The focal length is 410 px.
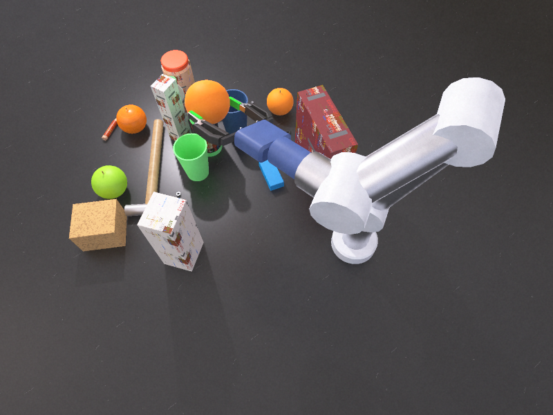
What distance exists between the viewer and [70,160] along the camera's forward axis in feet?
3.440

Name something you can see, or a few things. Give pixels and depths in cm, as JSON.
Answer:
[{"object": "box", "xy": [171, 231], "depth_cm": 73.1}, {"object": "jar", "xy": [178, 68], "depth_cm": 103.9}, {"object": "hammer", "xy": [152, 170], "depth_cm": 100.0}, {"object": "block", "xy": [271, 175], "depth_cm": 99.5}]

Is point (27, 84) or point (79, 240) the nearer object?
point (79, 240)

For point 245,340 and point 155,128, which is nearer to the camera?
point 245,340

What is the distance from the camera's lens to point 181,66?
3.408ft

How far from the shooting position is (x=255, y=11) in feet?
4.350

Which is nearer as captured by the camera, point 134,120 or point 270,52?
point 134,120

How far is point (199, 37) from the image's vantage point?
1.269 meters

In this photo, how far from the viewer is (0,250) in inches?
36.57

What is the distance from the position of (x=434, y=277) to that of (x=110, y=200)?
0.731 metres

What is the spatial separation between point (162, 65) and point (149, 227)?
1.666ft

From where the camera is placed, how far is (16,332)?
2.759ft

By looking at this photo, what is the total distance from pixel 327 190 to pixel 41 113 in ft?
3.158

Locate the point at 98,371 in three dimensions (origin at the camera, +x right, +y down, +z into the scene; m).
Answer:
(-0.350, 0.323, 0.803)

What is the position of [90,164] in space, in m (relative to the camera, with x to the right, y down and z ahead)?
(-0.473, -0.108, 1.041)

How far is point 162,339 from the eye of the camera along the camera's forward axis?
2.727ft

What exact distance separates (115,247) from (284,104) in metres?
0.544

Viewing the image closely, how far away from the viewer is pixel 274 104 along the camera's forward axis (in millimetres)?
1064
